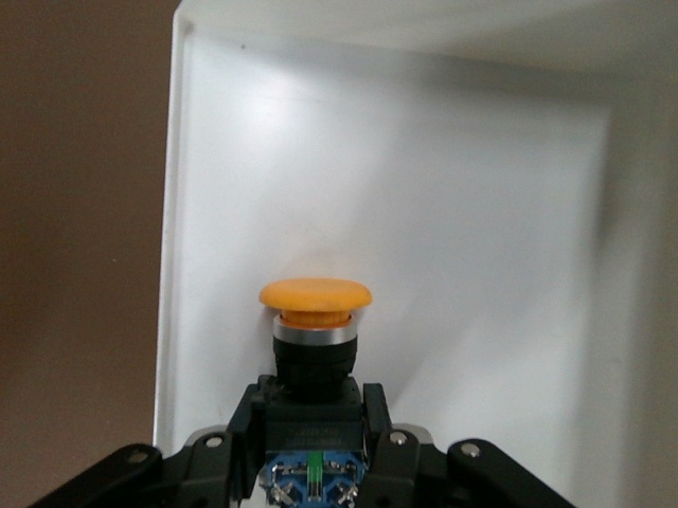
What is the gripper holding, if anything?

The gripper is holding a push button with a rounded orange top.

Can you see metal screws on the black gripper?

Yes, there are silver-coloured screws visible on the black gripper.

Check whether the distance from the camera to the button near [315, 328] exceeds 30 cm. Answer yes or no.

No.

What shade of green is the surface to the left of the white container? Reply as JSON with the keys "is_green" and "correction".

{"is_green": false, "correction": "The surface to the left of the white container is brown, not green."}

